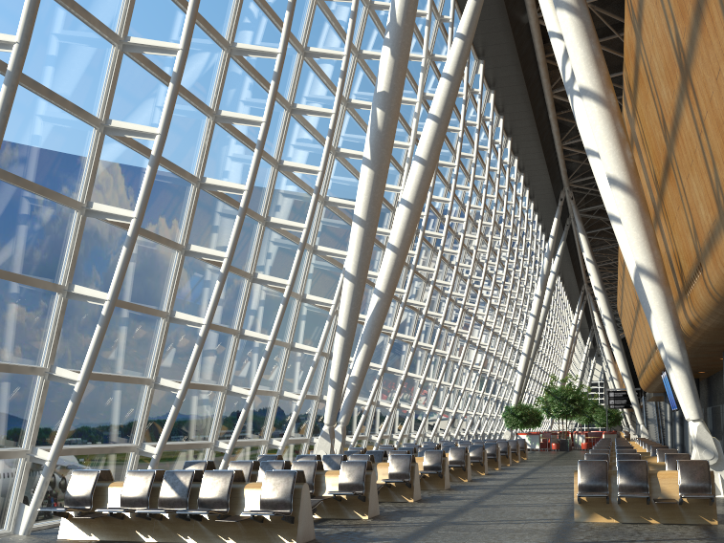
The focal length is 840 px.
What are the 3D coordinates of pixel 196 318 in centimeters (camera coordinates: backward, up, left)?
(-1365, -77, 268)

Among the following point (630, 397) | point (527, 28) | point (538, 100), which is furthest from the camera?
point (630, 397)

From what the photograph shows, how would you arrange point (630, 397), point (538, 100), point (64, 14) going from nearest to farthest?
point (64, 14) → point (538, 100) → point (630, 397)

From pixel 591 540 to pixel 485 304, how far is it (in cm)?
3227

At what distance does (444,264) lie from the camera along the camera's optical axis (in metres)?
31.8

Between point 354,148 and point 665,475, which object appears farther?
point 354,148

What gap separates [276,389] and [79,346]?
7.42m

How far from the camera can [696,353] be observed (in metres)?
19.7

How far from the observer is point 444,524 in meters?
11.5

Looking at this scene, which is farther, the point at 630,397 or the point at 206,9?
the point at 630,397

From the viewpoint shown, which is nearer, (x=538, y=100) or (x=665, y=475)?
(x=665, y=475)

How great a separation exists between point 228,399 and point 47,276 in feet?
20.4

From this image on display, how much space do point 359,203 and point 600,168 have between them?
5.66m

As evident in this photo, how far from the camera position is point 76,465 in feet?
39.8

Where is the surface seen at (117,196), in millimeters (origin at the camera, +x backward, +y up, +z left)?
(-12116, 1040, 3451)

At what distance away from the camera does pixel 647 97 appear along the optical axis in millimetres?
13236

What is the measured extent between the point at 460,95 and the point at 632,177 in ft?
40.5

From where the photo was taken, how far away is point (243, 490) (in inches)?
393

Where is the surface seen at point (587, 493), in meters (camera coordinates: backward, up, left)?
(-11.24, -3.02, -3.09)

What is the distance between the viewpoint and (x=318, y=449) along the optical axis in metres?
17.8

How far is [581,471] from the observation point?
11.9 m

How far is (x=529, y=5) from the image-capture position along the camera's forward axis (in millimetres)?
27667

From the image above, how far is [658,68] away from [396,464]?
26.3 ft
